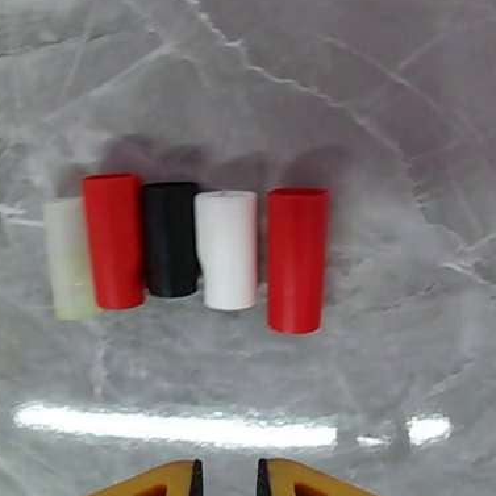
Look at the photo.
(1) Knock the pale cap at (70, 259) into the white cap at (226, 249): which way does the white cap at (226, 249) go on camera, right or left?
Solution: right
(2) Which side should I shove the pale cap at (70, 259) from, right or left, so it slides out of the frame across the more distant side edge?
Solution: left
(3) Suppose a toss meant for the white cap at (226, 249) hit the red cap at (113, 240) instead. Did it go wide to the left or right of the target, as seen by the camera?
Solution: left
